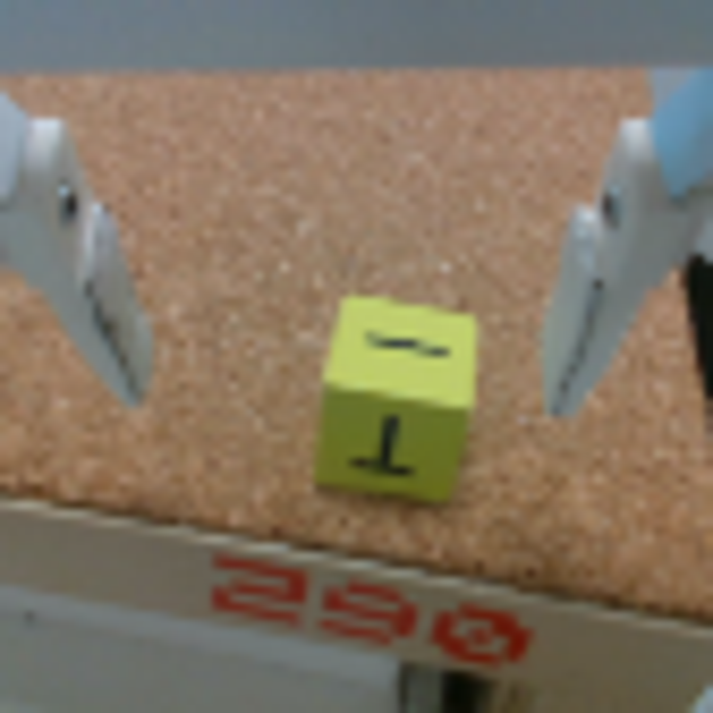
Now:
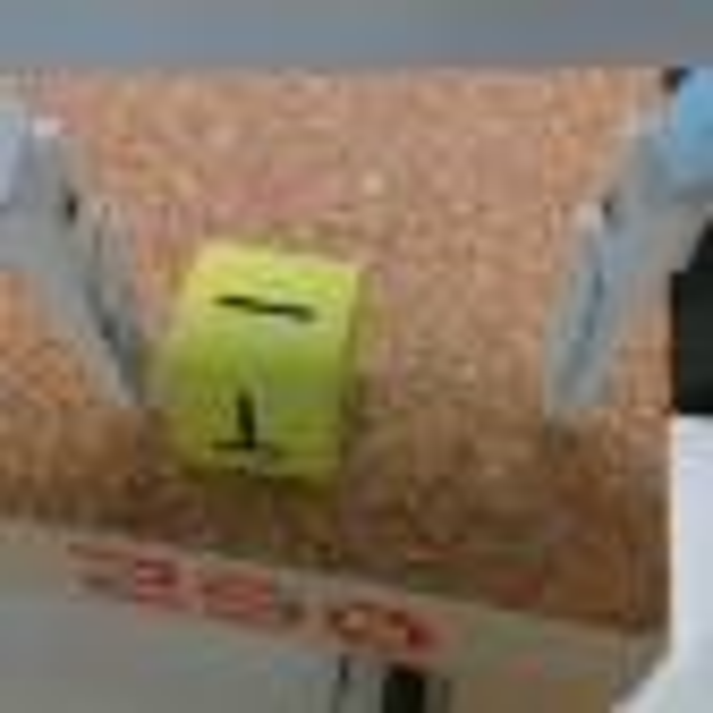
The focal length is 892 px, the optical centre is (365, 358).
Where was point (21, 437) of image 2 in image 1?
[171, 462]
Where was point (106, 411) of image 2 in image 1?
[241, 442]
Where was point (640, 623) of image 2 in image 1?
out of view
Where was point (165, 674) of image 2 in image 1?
out of view
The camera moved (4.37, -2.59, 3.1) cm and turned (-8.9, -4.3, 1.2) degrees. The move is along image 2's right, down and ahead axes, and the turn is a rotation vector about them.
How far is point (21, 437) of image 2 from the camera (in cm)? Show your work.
Same point in image 1: (171, 462)
Lens distortion: small
Without the rotation = (171, 462) rotated by (8.9, 4.3, -1.2) degrees = (242, 326)
Parallax in x = 242 - 21 = 221 px
Pixels from centre = 242 - 365 = -123 px
Depth = (focal length * move right - pixels from centre * move ahead) / parallax = (892 * 4.37 - (-123) * 3.1) / 221 = (3898.04 - (-381.3)) / 221 = 4279.34 / 221 = 19.4 cm
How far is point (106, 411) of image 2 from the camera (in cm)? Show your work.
Same point in image 1: (241, 442)
Lens distortion: small
Without the rotation = (241, 442) rotated by (8.9, 4.3, -1.2) degrees = (309, 305)
Parallax in x = 309 - 106 = 203 px
Pixels from centre = 309 - 365 = -56 px
Depth = (focal length * move right - pixels from centre * move ahead) / parallax = (892 * 4.37 - (-56) * 3.1) / 203 = (3898.04 - (-173.6)) / 203 = 4071.64 / 203 = 20.1 cm
